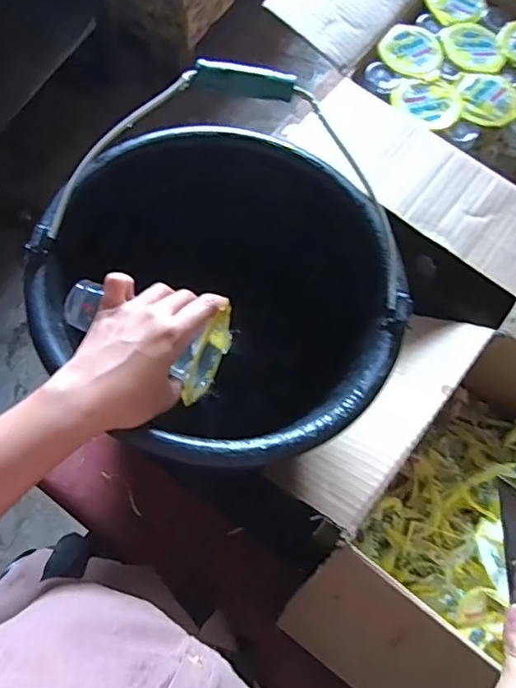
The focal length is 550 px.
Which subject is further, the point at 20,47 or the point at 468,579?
the point at 20,47

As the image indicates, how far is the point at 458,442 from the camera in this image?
576mm

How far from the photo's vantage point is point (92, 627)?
27.7 cm

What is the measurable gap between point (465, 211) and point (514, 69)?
0.739 feet

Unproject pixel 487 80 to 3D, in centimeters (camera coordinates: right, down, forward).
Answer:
(25.6, -29.9, 63.3)

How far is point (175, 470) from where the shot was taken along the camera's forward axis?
57.0 cm

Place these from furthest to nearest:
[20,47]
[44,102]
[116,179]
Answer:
[44,102] → [20,47] → [116,179]

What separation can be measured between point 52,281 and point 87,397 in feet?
0.428

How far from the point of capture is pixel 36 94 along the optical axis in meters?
1.281

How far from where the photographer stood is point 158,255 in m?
0.514

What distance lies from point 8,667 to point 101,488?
348 millimetres

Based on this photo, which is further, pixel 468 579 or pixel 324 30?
pixel 324 30

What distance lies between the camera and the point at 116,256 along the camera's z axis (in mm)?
490

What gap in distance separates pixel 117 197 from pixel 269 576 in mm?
397

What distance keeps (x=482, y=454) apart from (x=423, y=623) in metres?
0.183

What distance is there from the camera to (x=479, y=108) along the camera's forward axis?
0.619m

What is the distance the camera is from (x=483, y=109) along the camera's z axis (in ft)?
2.030

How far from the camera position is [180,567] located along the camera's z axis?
21.43 inches

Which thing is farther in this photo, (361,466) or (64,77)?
(64,77)

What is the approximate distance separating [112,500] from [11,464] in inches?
10.11

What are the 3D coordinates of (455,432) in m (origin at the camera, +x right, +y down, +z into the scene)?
(0.201, 0.090, 0.588)

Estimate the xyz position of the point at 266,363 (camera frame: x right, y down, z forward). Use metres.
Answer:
(0.007, 0.020, 0.591)

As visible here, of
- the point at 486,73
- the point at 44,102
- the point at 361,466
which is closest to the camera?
the point at 361,466
